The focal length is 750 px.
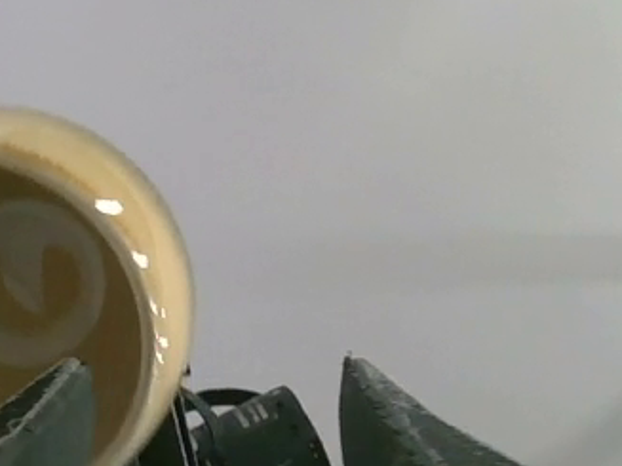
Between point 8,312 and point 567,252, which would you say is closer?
point 8,312

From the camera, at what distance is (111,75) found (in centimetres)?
66.9

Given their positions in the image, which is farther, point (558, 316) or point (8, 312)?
point (558, 316)

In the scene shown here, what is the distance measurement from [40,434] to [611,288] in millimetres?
714

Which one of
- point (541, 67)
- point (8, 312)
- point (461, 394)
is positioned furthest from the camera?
point (541, 67)

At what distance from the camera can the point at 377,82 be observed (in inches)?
28.10

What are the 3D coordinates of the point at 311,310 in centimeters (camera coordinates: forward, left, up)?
(67.7, 0.1, -7.1)

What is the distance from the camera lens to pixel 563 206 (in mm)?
738

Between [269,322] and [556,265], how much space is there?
0.278m

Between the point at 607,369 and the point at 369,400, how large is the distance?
0.675 m

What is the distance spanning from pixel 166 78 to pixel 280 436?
431 mm

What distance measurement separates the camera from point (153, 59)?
67.7 centimetres

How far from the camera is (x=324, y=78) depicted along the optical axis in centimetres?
70.5

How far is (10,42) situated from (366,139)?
33.5 centimetres

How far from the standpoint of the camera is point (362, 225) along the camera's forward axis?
696mm

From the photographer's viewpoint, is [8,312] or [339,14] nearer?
[8,312]

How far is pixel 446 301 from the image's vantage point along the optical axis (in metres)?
0.705

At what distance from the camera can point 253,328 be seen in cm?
66.4

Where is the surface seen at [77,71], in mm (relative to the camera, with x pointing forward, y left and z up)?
(663, 212, 146)

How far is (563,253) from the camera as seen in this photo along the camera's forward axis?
73.3cm

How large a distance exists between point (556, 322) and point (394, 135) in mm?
231

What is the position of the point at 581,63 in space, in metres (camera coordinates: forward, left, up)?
(0.759, -0.255, 0.160)

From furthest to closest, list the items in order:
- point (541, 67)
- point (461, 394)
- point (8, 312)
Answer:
point (541, 67) → point (461, 394) → point (8, 312)
